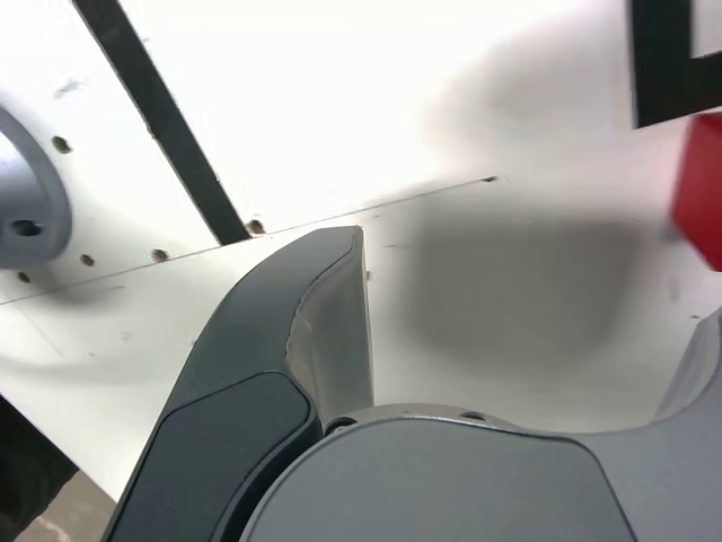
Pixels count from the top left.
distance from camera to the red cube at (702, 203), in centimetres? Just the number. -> 15.3
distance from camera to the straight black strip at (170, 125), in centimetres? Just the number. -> 19.6
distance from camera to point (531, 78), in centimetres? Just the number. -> 15.6
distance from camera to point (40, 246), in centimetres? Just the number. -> 23.6
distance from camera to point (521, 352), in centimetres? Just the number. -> 22.5
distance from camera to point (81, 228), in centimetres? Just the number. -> 24.2
